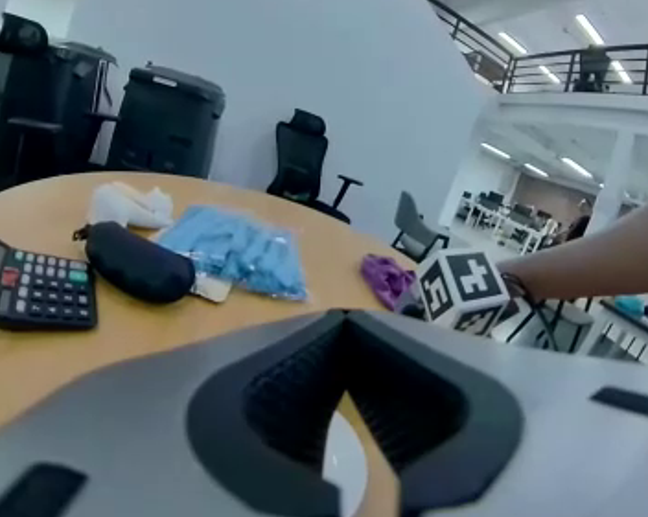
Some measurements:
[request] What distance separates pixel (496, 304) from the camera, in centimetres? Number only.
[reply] 25.2
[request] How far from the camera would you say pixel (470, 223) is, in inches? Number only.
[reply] 199.4
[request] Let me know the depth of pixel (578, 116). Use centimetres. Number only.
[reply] 250.5
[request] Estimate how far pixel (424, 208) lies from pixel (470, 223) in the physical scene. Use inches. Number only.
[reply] 109.5
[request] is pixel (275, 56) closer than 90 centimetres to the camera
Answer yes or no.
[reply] No.
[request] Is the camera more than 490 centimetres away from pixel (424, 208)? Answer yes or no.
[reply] No.
